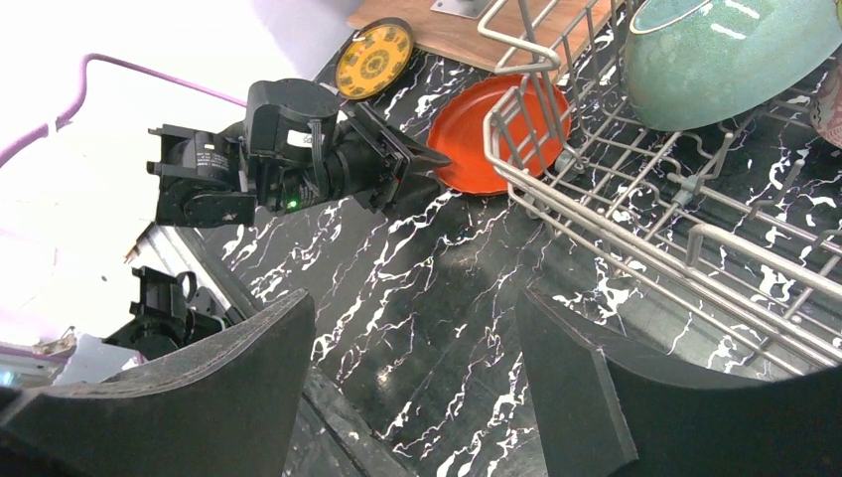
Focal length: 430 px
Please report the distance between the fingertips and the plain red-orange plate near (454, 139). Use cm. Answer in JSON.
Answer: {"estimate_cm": 43.0}
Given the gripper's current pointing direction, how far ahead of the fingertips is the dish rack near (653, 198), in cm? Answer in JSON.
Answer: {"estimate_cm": 21.2}
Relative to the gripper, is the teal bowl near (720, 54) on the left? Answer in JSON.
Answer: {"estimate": false}
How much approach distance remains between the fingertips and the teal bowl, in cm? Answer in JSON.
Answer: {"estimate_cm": 21.0}
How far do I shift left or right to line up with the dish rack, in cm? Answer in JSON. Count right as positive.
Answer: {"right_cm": 22.7}
